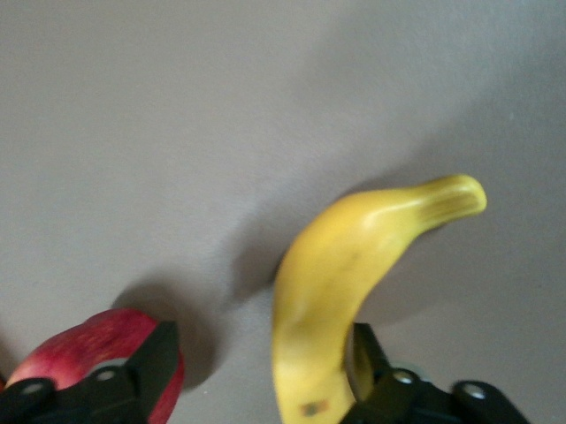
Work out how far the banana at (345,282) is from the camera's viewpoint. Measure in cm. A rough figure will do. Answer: 13
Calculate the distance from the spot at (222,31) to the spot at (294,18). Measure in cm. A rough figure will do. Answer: 3
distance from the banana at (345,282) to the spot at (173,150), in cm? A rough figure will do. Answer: 11
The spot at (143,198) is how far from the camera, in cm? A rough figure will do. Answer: 18
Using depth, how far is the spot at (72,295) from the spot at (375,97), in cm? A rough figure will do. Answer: 20
